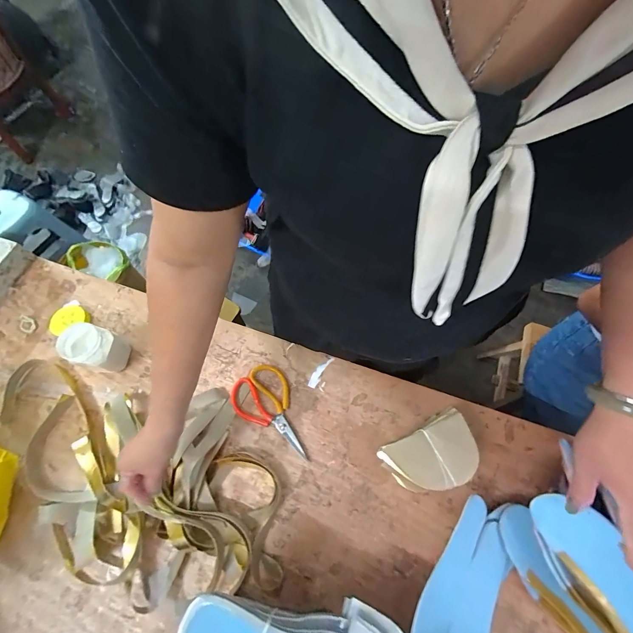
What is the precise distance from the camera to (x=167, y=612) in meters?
0.464

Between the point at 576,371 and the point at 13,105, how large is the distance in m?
2.983

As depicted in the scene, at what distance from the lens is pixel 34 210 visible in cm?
141.8

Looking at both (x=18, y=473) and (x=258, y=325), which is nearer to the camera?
(x=18, y=473)

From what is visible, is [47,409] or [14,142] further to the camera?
[14,142]

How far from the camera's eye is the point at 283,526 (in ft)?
1.692

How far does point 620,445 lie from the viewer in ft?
1.052

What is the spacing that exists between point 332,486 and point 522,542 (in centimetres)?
28.6

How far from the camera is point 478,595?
44.0cm

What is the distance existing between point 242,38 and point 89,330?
1.968ft

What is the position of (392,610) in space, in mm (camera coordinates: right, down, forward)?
(112, 433, 460)

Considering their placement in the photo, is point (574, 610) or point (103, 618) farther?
point (103, 618)

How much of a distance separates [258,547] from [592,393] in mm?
514

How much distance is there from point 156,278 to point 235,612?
390 millimetres

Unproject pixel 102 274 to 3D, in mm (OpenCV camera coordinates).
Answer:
(-831, -162, 1213)

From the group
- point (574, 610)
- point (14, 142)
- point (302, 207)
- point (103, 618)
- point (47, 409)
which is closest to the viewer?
point (302, 207)

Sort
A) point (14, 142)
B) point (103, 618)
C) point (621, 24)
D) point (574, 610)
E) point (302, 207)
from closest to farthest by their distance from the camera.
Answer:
point (621, 24)
point (302, 207)
point (574, 610)
point (103, 618)
point (14, 142)

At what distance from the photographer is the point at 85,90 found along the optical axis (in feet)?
6.756

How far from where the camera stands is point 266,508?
1.688ft

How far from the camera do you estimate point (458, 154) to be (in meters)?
0.147

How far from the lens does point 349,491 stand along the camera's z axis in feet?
1.762

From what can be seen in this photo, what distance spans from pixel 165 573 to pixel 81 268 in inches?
48.42

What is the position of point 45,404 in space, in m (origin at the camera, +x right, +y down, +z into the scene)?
(-0.515, 0.168, 0.595)
